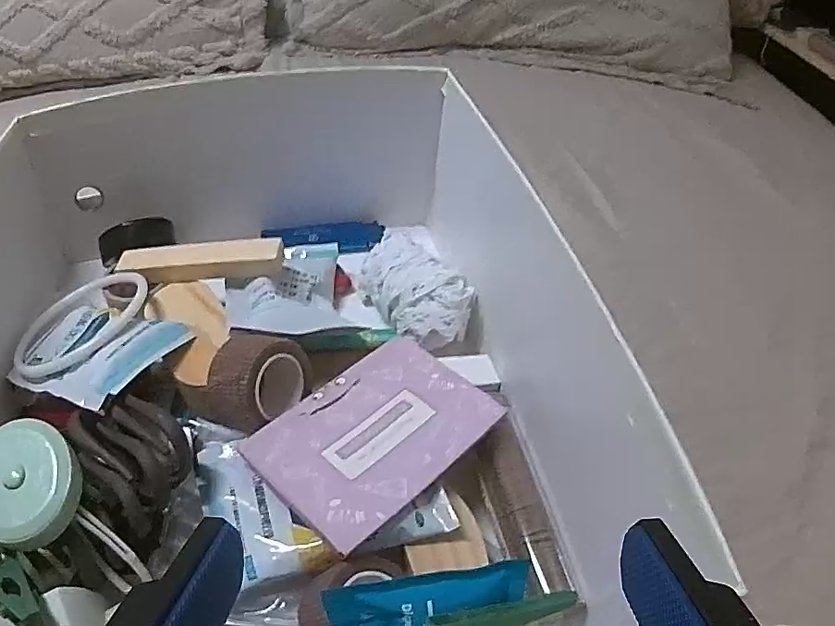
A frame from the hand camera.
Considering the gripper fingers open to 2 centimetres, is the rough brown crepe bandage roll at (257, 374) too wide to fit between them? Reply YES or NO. YES.
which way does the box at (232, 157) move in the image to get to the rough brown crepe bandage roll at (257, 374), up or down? down
